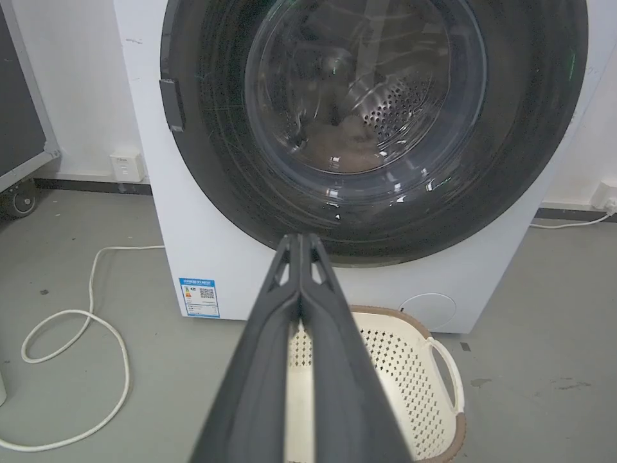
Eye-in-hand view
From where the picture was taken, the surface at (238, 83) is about 40cm away.
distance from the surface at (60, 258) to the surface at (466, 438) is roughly 104cm
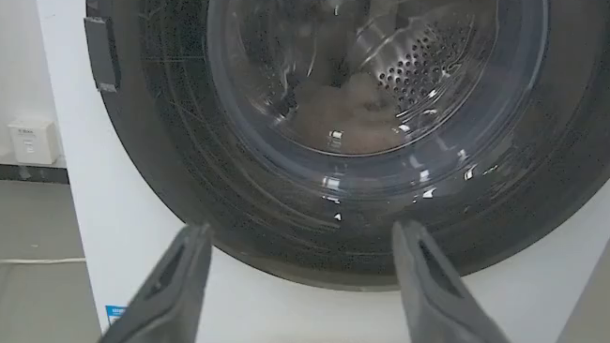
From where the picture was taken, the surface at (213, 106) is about 46cm away.
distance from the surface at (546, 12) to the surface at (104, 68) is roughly 39cm
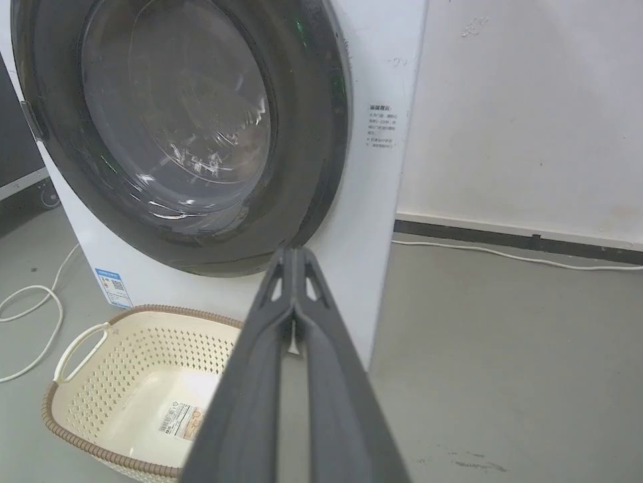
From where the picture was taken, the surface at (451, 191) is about 95cm away.
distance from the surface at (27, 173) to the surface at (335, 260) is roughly 121cm
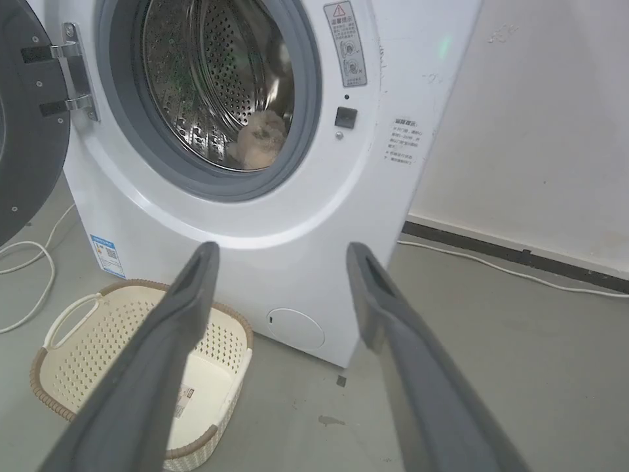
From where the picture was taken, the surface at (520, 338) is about 78cm away.
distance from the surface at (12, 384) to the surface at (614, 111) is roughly 134cm
